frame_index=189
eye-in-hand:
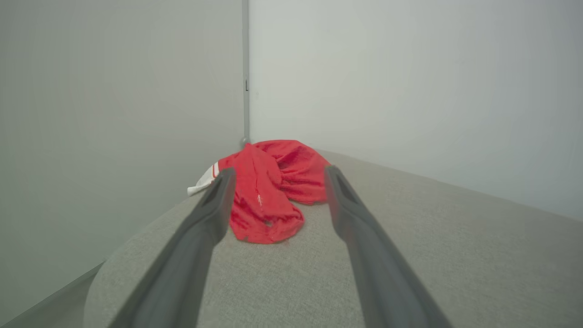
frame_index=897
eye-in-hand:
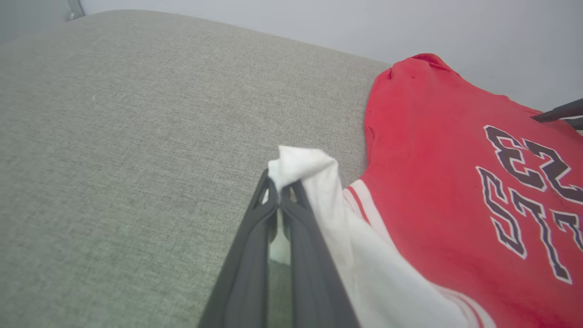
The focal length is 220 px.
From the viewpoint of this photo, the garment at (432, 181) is 15.7 centimeters away.
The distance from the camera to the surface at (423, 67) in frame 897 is 27.3 centimeters.
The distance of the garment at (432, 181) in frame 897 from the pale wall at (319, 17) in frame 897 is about 45.0 centimeters.
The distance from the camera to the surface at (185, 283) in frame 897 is 10.4 centimeters.
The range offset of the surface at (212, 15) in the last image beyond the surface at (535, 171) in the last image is 31.2 centimeters.
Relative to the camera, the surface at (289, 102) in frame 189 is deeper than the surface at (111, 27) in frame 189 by 35.1 centimeters.
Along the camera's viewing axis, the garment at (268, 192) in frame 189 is 32.5 centimeters out.
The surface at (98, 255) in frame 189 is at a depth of 52.6 centimeters.
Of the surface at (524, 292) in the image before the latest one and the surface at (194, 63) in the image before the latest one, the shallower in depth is the surface at (524, 292) in the image before the latest one.
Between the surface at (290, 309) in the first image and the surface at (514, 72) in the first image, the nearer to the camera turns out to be the surface at (290, 309) in the first image.
